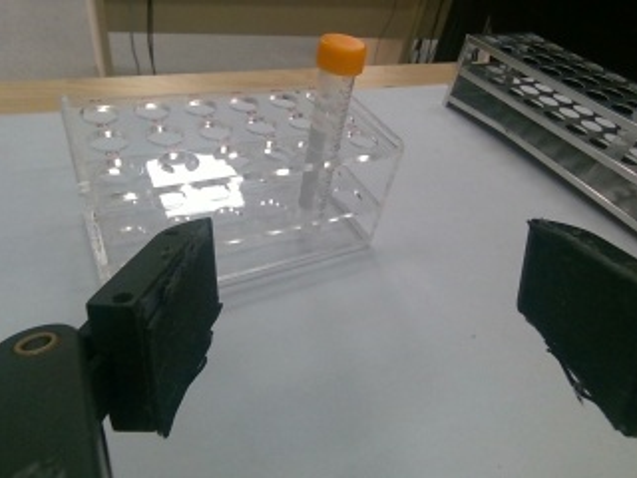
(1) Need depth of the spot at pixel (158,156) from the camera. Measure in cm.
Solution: 18.9 centimeters
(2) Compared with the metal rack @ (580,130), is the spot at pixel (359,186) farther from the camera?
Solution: no
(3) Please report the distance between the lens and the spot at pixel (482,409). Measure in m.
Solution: 0.203 meters
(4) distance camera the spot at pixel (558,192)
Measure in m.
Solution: 0.366 meters
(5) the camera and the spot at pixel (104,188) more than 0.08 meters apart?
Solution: yes
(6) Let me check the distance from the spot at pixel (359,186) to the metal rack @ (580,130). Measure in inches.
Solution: 9.4 inches
